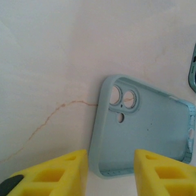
the pale blue phone case at pixel (144, 139) L/R of the fingertips: right
end effector approach offset of the pale blue phone case at pixel (144, 139) (metres): 0.05
